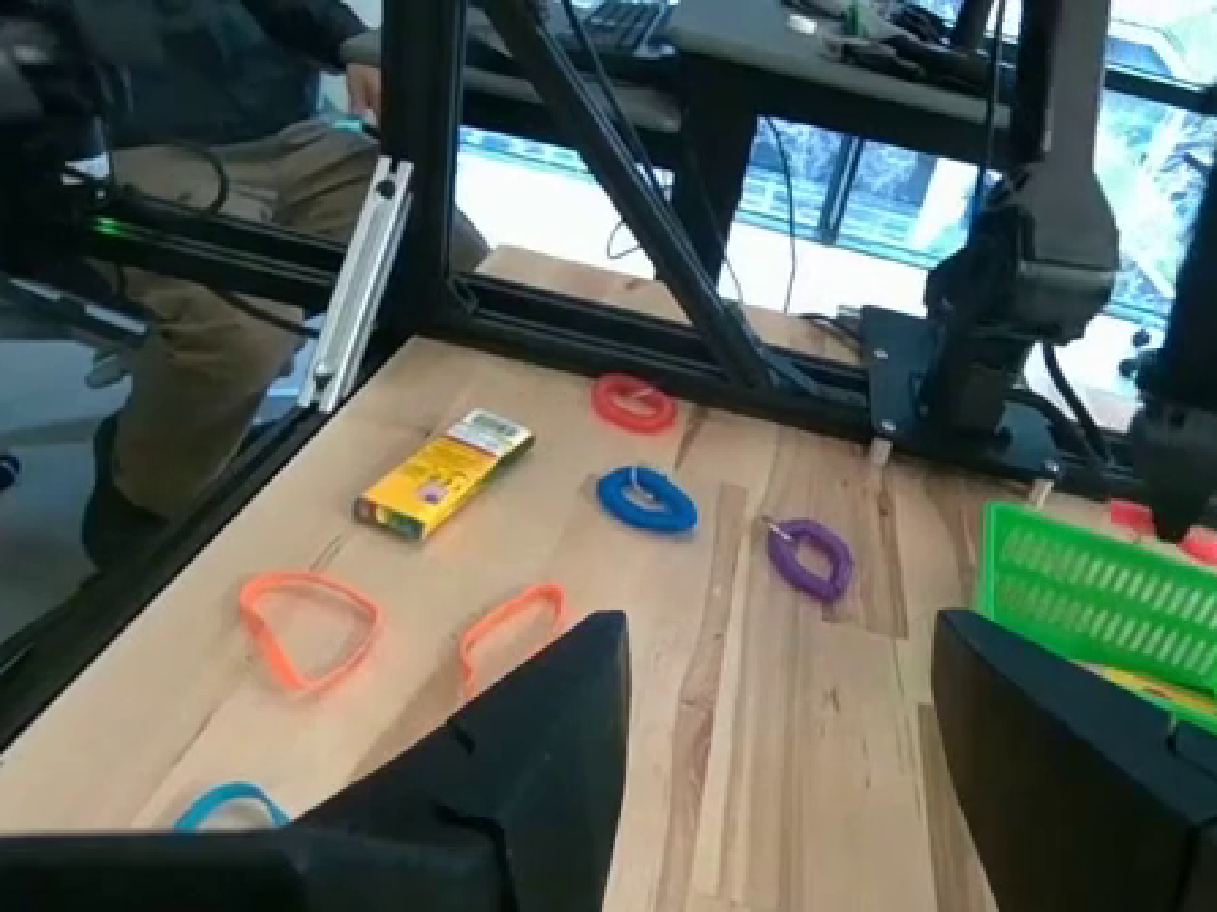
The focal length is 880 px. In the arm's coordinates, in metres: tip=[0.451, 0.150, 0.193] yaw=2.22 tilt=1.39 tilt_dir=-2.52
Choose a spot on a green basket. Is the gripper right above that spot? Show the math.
Green basket: pixel (1128, 611)
Spot straight below the gripper: below the picture
Gap right in the picture ≈ 0.229 m
Gap up in the picture ≈ 0.263 m
Picture right, in the arm's axes = (cos(yaw), sin(yaw)) = (cos(2.22), sin(2.22)) = (-0.605, 0.797)
Picture up, in the arm's axes = (-sin(yaw), cos(yaw)) = (-0.797, -0.605)
Move = gap right * picture right + gap up * picture up = 0.229 * (-0.605, 0.797) + 0.263 * (-0.797, -0.605) = (-0.348, 0.023) m
Goal = tip + move = (0.451, 0.150) + (-0.348, 0.023) = (0.103, 0.173) m
Distance to move = sqrt((-0.348)^2 + 0.023^2) = 0.349 m
Lined up (within 0.02 m)? 0.349 >= 0.02, so no
